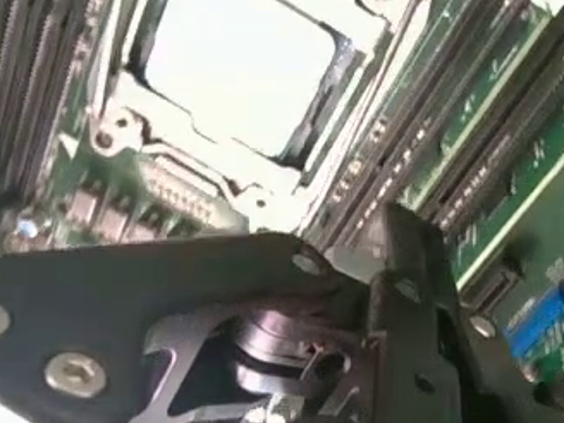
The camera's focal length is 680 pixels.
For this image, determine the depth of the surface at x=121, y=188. It's 22.4 cm away.
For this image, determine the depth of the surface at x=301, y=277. It's 12.1 cm away.
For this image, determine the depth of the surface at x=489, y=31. It's 16.9 cm away.
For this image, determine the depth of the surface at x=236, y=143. It's 19.9 cm away.
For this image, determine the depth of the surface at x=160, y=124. It's 20.3 cm away.
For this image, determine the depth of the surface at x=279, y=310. It's 11.4 cm away.
